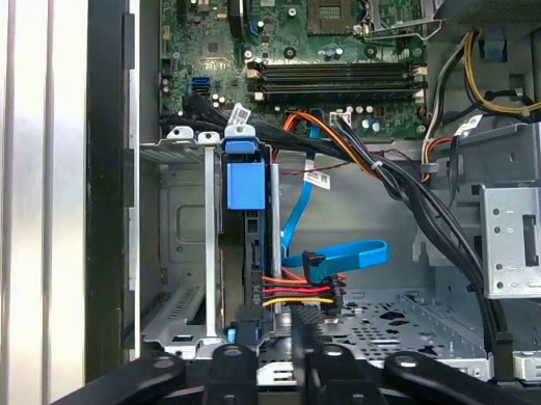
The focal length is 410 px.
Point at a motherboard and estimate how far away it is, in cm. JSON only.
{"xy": [291, 9], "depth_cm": 38.1}
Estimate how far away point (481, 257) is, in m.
0.272
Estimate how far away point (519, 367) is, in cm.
21.7
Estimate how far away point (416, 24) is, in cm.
36.0
